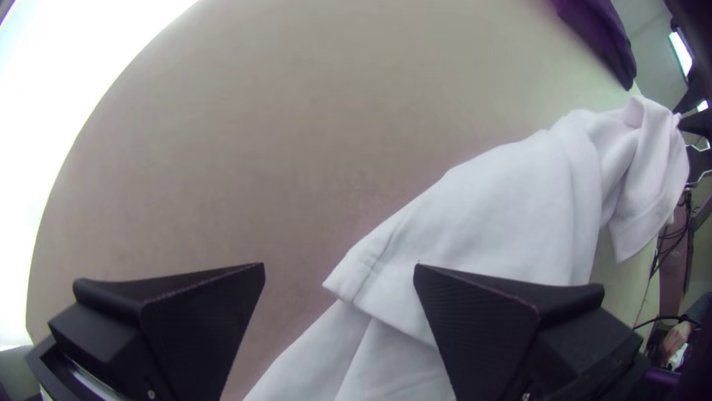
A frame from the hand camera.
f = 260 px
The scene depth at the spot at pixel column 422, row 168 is 16.0 centimeters.
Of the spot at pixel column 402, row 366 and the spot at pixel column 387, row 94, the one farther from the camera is the spot at pixel column 387, row 94.
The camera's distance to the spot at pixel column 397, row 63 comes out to 16.8 centimeters.
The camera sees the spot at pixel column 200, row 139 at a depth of 15.5 centimeters.
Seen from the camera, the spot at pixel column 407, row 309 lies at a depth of 10.6 centimeters.
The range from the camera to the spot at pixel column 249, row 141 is 15.7 centimeters.
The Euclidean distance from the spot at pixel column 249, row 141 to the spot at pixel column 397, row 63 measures 12.2 centimeters.
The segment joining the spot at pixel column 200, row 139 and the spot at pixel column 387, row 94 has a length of 13.4 centimeters.
